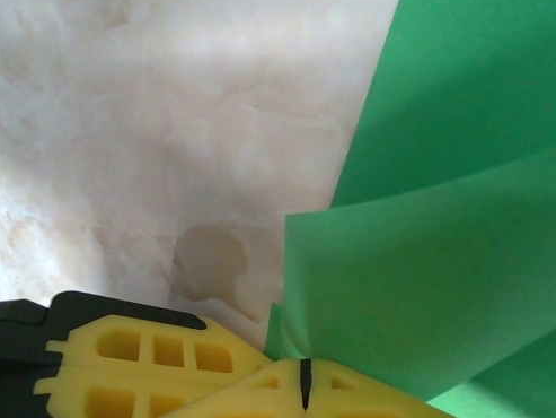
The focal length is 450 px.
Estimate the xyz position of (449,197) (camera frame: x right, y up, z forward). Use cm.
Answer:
(3.1, 0.2, 7.9)

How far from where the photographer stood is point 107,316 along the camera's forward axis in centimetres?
11.4

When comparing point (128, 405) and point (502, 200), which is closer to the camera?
point (502, 200)

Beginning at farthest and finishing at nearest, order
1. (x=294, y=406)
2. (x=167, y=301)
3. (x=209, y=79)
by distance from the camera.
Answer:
(x=167, y=301), (x=209, y=79), (x=294, y=406)

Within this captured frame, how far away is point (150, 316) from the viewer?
120mm

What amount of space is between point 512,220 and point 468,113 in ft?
0.07

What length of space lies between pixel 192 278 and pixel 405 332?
0.251 ft

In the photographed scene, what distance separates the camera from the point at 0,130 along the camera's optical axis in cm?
19.7

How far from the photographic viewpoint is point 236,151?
118mm

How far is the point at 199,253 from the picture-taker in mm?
137

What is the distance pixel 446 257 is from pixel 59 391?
0.08 metres

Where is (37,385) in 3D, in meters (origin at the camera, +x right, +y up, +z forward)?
(-0.049, -0.036, 0.093)

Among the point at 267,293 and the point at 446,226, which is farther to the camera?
the point at 267,293

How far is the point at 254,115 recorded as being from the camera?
0.368ft

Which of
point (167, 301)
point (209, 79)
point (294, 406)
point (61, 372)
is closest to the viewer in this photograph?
point (294, 406)

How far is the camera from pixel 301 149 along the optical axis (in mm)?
106

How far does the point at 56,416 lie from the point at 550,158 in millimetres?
101

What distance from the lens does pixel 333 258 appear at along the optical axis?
0.10 metres

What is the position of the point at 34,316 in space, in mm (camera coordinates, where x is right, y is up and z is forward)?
(-57, -25, 106)

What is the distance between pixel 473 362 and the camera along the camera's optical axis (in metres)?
0.08

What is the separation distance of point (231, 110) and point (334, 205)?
37 millimetres

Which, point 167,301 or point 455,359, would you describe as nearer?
point 455,359

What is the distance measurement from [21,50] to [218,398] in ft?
0.52
